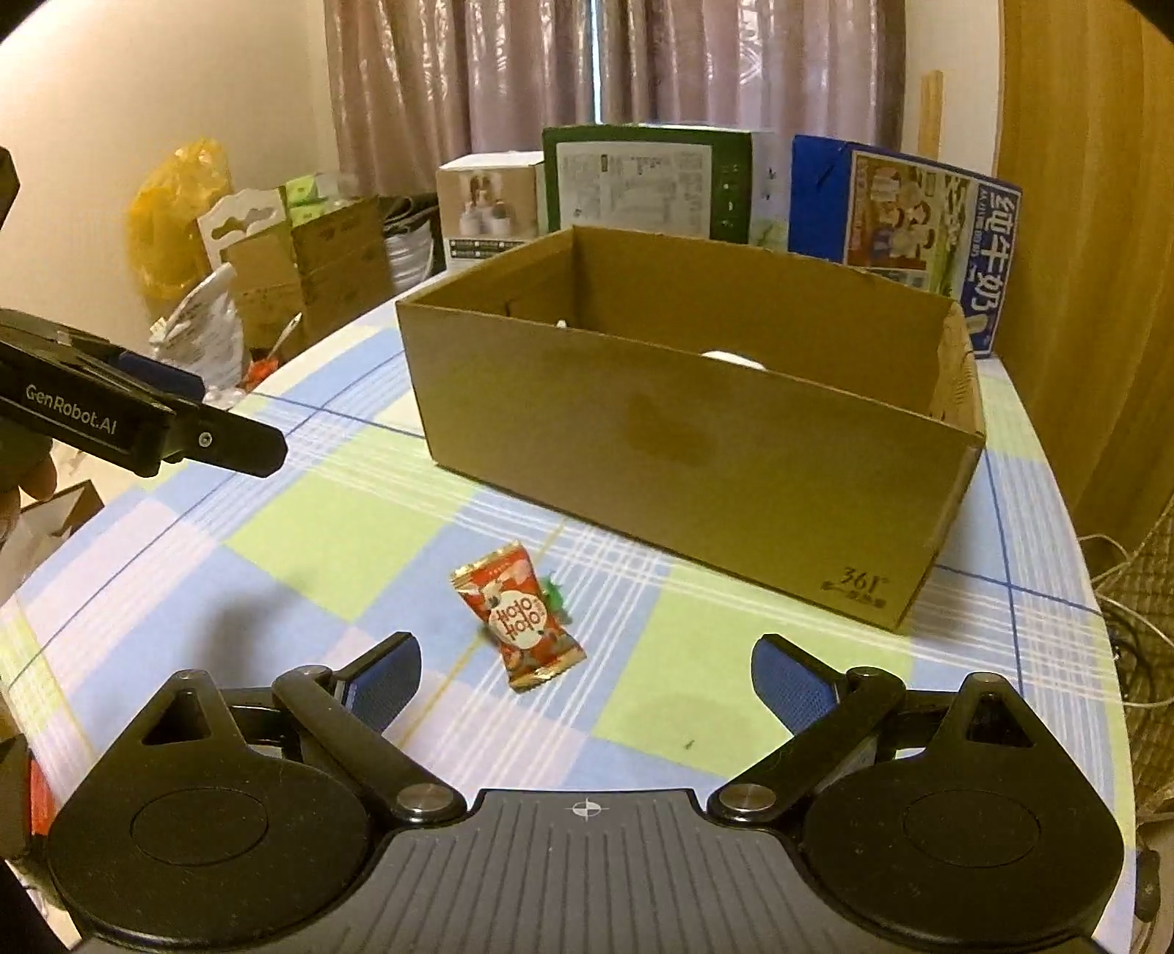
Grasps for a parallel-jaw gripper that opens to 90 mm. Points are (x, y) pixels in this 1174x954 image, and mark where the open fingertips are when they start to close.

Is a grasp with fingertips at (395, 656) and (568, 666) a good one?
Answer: No

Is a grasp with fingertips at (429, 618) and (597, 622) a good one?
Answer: Yes

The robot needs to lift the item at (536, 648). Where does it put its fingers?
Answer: [[469, 652], [575, 588]]

